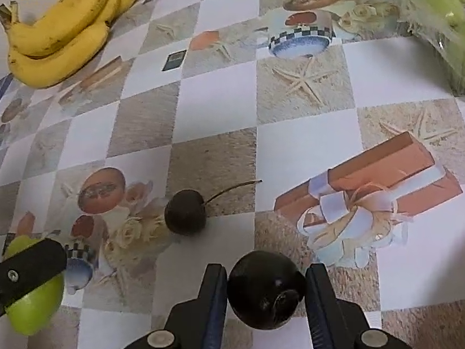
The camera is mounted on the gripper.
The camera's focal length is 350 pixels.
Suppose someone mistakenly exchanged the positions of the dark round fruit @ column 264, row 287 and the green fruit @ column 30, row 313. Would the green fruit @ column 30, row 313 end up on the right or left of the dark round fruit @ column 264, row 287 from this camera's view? Right
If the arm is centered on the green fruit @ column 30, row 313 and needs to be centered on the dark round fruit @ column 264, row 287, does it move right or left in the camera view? Right
